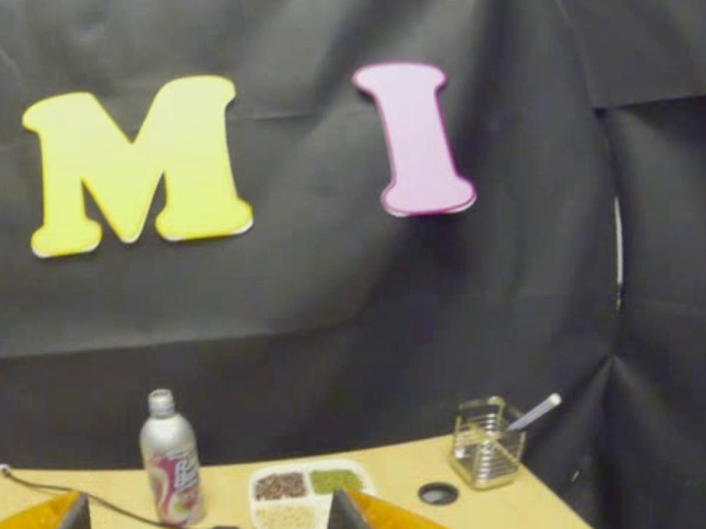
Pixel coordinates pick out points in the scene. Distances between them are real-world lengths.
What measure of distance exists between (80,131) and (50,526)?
72.1 cm

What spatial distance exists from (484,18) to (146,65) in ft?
2.153

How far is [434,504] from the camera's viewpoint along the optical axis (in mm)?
516

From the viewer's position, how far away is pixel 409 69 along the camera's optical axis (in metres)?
0.785

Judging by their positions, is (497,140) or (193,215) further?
(497,140)

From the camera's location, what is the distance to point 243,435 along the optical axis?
728 millimetres

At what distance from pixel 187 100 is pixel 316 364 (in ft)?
1.742

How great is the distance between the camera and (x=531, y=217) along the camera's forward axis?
854mm

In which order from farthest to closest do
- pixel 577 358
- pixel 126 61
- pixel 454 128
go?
pixel 577 358 → pixel 454 128 → pixel 126 61

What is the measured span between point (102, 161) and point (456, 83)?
24.88 inches

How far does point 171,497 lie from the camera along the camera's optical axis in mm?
443

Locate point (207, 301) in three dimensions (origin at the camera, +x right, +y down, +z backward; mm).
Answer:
(-222, 63, -699)

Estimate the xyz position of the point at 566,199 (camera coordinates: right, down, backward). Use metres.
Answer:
(0.432, -0.151, -0.863)

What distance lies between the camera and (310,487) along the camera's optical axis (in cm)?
54.3

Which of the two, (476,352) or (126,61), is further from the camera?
(476,352)

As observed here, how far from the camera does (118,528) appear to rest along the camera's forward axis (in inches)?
16.81

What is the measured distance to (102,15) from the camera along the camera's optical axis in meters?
0.634

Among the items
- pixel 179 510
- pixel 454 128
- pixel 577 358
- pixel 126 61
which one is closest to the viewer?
pixel 179 510

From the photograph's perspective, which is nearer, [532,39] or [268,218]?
[268,218]

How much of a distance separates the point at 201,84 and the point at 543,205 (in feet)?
2.134

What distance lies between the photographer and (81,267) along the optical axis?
0.638 meters

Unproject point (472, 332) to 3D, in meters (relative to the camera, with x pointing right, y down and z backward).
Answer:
(0.223, 0.131, -0.844)

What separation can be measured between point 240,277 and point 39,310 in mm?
327
